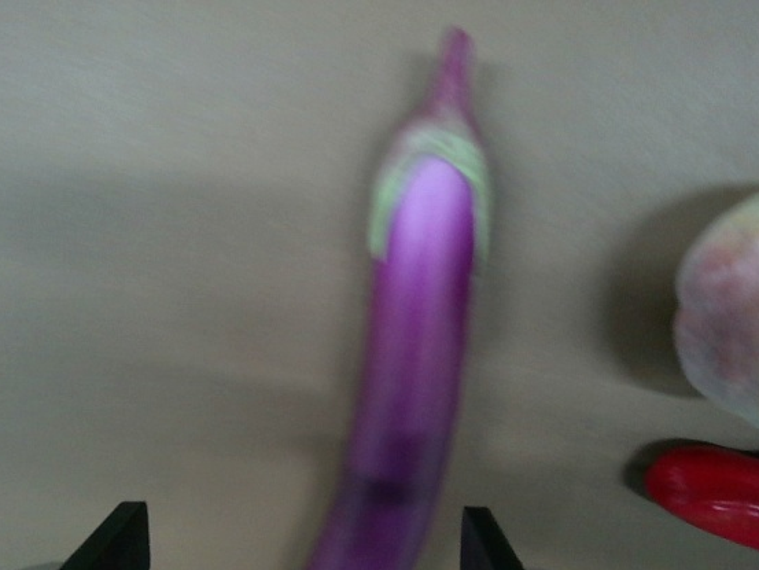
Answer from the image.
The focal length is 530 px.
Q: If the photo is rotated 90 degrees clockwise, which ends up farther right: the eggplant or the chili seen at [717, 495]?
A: the eggplant
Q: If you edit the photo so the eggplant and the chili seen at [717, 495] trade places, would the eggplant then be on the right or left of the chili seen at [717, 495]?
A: right
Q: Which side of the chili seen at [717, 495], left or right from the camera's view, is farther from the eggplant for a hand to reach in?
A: right
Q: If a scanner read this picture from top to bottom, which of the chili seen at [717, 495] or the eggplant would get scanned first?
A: the eggplant
